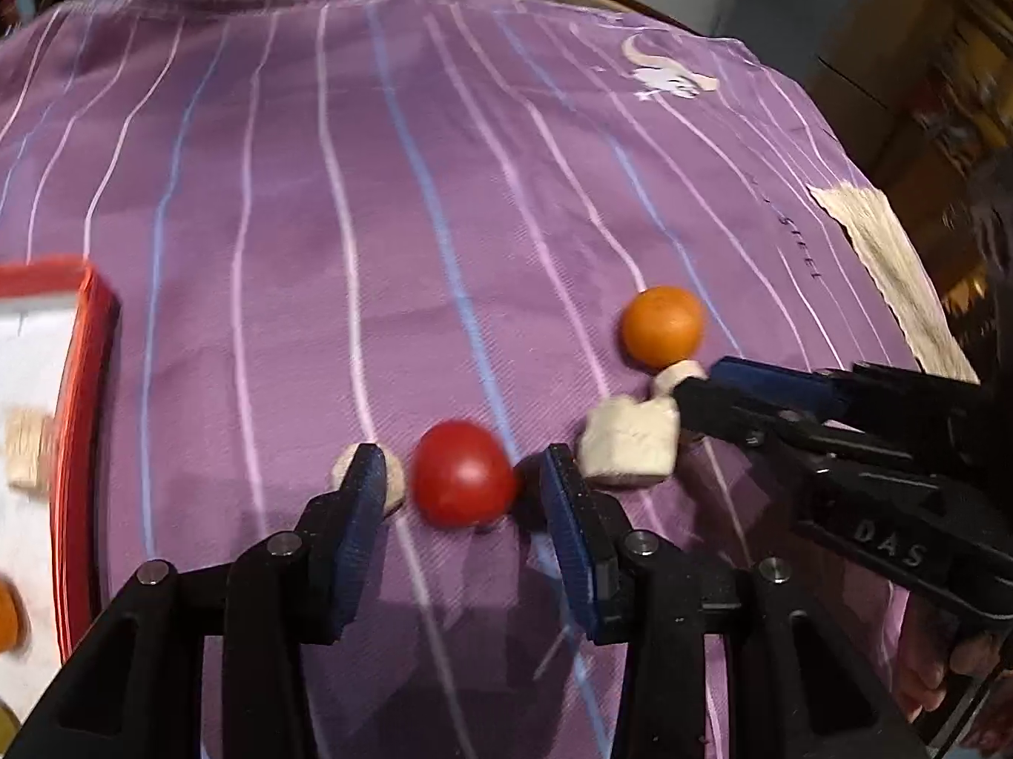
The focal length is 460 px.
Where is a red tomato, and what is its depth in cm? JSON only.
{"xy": [464, 473], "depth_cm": 12.4}
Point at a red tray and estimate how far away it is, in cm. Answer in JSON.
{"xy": [90, 358], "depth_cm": 12.1}
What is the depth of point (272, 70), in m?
0.254
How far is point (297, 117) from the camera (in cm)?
22.7
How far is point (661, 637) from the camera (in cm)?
4.9
